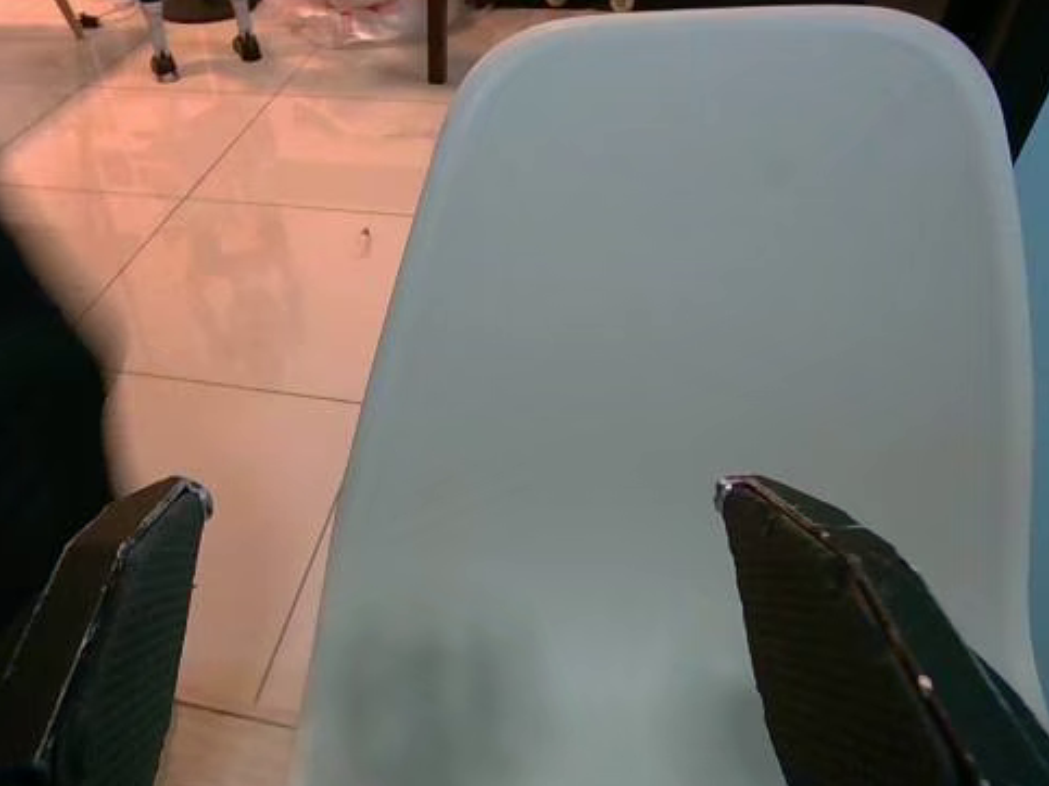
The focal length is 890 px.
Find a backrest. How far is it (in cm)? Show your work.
Position in the image: (724, 307)
Endpoints: (346, 471), (1032, 471)
Apparent size = 1032 - 346 = 686 px
True size ≈ 31.3 cm
Depth = focal length · true size / apparent size = 890 · 31.3 / 686 = 40.6 cm
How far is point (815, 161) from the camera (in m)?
0.39
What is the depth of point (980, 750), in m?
0.07
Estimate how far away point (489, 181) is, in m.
0.39
